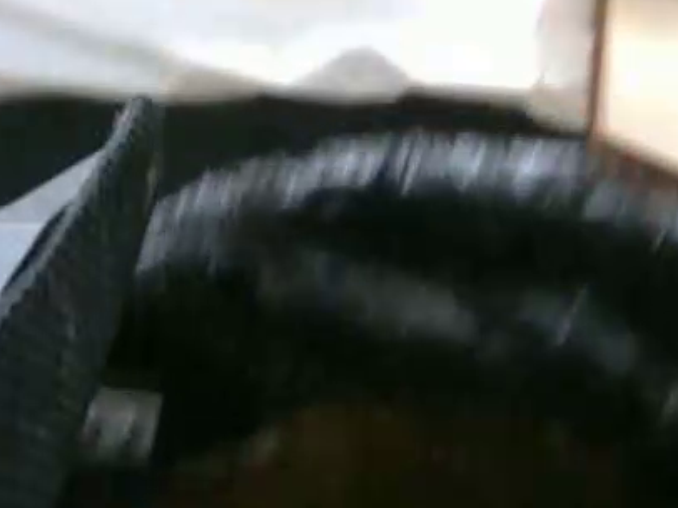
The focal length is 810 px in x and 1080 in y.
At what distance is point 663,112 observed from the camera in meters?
0.75

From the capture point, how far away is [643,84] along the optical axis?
77.7cm

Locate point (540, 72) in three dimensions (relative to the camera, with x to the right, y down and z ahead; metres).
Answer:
(0.205, -0.138, 0.800)

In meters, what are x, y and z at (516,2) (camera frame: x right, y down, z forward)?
(0.175, -0.185, 0.774)

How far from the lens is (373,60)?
71.3 cm

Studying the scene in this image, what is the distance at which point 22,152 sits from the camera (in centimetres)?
61.9

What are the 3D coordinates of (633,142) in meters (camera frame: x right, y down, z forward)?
(0.301, -0.084, 0.797)

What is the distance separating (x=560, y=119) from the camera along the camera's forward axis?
2.742 ft

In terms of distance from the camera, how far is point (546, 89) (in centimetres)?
81.0

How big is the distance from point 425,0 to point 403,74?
0.06 m

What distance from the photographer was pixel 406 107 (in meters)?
0.75

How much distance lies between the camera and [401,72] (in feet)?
2.38

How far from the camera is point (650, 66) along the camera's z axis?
76.3cm
